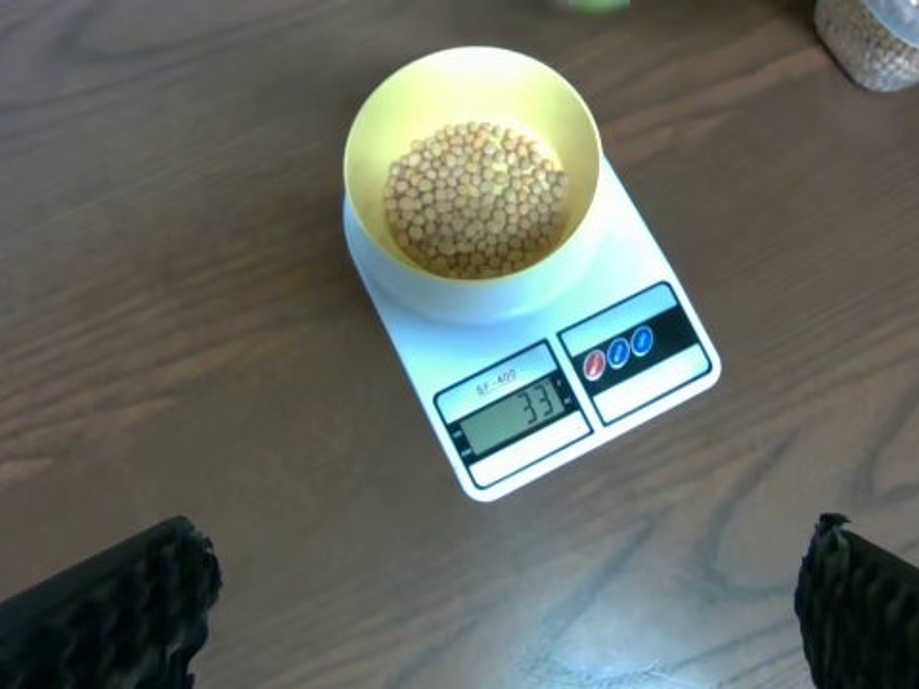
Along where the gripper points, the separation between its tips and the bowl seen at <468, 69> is 26.1 centimeters.
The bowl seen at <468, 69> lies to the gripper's left.
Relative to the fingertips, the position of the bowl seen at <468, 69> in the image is higher.
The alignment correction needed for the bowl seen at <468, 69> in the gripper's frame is 2.1 centimeters to the left and 6.0 centimeters up.
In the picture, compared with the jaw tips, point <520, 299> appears higher.
